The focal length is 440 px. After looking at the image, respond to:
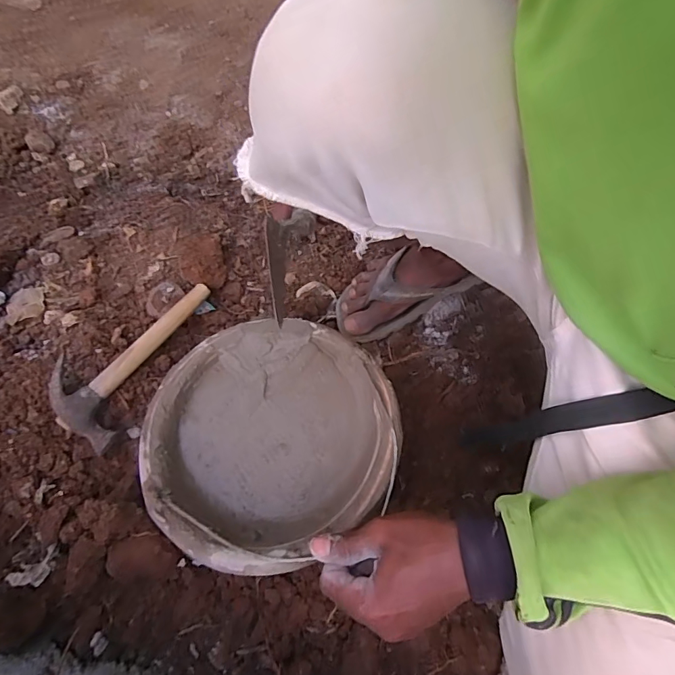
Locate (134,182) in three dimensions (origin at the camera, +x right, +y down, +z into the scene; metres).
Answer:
(-0.409, -0.312, 0.892)

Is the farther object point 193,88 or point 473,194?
point 193,88

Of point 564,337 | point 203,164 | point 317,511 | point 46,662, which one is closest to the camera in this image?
point 564,337

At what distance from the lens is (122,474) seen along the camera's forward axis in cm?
55.0

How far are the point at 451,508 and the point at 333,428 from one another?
0.201 metres

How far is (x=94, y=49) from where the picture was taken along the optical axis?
1085mm

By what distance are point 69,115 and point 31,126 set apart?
3.29 inches

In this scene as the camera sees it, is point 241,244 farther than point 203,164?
No

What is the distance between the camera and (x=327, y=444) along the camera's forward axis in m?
0.468

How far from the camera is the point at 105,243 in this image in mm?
755

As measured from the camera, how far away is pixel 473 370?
663 mm

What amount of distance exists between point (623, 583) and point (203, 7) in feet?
4.607

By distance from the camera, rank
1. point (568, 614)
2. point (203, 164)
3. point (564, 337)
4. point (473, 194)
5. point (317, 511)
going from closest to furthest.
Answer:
point (473, 194), point (568, 614), point (564, 337), point (317, 511), point (203, 164)

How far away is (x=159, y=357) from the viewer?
1.983ft

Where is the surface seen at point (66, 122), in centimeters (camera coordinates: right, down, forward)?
(-61.9, -49.2, 101.0)

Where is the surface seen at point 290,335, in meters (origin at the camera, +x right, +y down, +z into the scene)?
(-0.053, -0.003, 0.503)

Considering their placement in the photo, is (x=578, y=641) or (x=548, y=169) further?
(x=578, y=641)

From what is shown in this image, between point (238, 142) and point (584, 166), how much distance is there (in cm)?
92.3

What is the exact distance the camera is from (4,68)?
1052 millimetres

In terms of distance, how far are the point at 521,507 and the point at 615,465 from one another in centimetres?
9.0

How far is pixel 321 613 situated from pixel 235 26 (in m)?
1.262

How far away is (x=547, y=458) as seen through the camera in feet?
1.328

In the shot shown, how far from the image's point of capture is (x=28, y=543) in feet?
1.765
